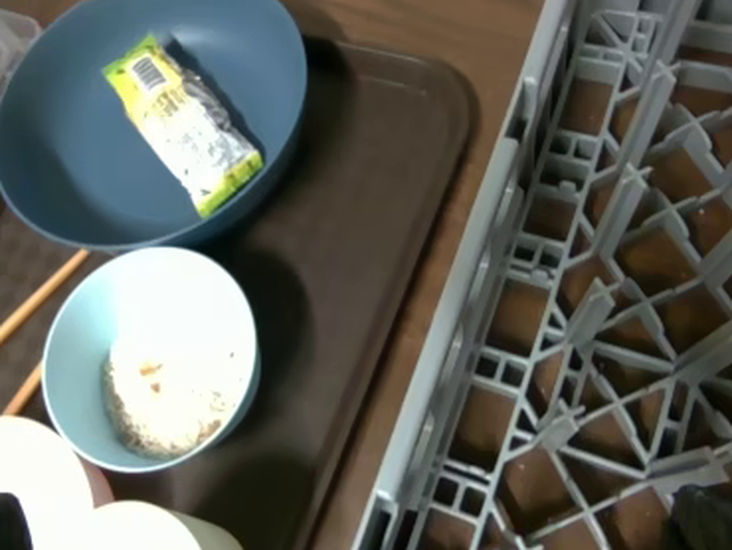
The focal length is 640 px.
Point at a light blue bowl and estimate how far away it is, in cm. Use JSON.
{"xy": [163, 293], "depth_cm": 36.5}
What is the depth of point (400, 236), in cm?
37.6
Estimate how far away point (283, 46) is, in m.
0.393
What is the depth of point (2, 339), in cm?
40.7
